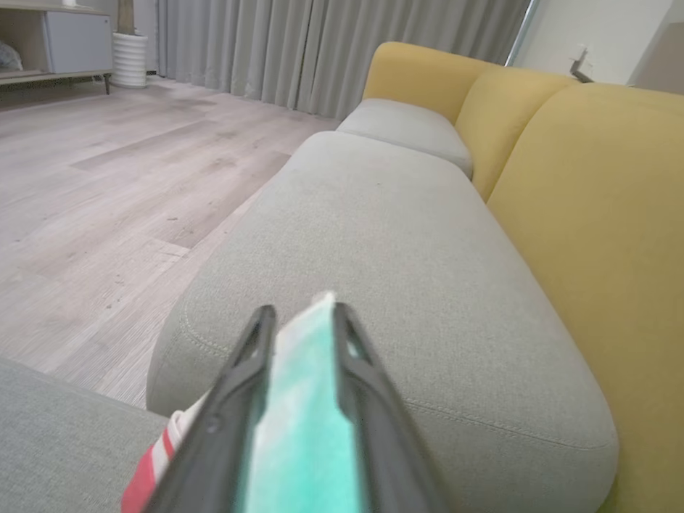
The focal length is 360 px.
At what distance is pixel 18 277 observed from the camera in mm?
806

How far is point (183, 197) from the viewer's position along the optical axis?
1.369 metres

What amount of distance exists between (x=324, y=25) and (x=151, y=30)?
1.488m

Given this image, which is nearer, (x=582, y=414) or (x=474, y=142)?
(x=582, y=414)

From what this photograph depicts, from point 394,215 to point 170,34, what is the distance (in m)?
3.420

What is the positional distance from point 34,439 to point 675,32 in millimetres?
1719

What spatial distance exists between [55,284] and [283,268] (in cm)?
72.5

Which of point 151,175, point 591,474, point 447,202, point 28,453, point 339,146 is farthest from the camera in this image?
point 151,175

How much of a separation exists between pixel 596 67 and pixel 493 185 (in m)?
0.726

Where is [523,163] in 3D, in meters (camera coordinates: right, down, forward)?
(0.529, -0.271, 1.141)

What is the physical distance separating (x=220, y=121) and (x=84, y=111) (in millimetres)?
809

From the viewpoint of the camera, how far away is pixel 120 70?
2508 millimetres

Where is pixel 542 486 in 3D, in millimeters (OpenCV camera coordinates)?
(228, 262, 407)

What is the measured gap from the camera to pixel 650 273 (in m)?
0.530

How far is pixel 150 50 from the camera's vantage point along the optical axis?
307.1 centimetres

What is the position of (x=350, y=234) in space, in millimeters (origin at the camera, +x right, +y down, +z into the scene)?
(13, -36, 611)

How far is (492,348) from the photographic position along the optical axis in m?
0.467

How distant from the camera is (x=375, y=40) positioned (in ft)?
9.826

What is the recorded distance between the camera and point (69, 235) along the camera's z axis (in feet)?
3.254

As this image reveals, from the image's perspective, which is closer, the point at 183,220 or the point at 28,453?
the point at 28,453

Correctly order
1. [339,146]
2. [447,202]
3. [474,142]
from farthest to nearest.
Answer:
[474,142] > [339,146] > [447,202]

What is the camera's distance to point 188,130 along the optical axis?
2.092m
